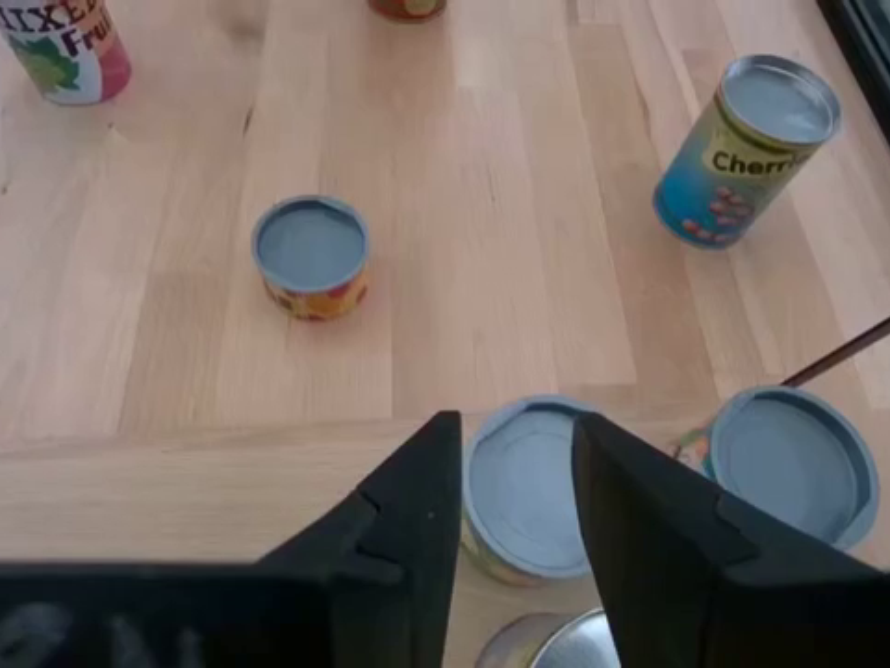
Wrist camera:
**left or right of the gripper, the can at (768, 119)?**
Right

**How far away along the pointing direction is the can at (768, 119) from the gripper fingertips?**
Around 24.4cm

